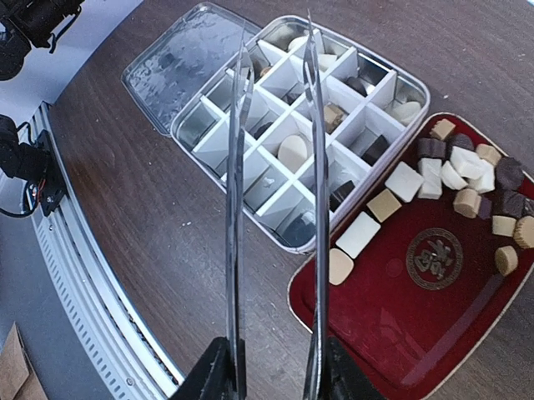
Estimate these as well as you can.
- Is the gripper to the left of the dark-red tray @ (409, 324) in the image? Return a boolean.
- True
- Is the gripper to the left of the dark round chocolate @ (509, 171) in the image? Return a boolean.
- True
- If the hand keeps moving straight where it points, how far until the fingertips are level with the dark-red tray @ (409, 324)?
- The dark-red tray @ (409, 324) is 8.7cm ahead.
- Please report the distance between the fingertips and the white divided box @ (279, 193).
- About 14.1cm.
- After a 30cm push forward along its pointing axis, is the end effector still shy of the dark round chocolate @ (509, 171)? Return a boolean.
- False
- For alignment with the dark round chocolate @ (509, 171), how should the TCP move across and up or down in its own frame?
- Move the gripper 20.9cm right and 3.3cm up.
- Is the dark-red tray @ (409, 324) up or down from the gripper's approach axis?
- You'd move down.
